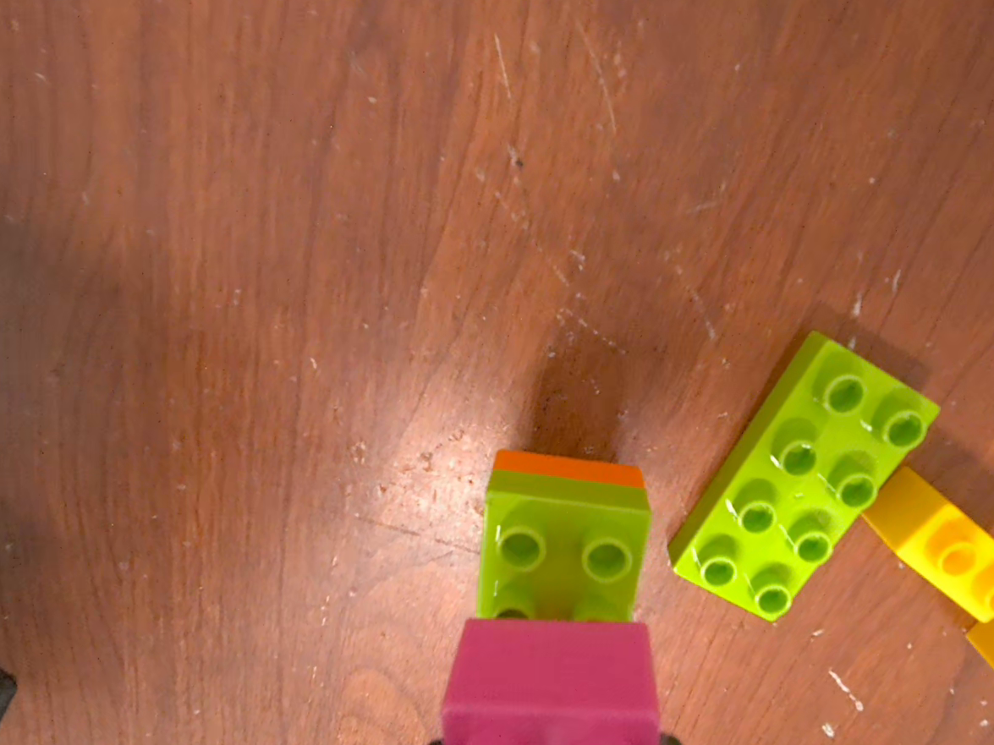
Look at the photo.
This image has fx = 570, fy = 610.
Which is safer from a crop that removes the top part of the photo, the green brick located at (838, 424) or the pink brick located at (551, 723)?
the pink brick
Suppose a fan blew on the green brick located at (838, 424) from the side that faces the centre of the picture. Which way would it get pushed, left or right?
right
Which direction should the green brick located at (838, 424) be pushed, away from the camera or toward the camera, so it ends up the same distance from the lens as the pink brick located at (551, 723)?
toward the camera
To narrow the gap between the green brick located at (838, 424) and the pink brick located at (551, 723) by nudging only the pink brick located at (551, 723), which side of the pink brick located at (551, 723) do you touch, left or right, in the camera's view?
left
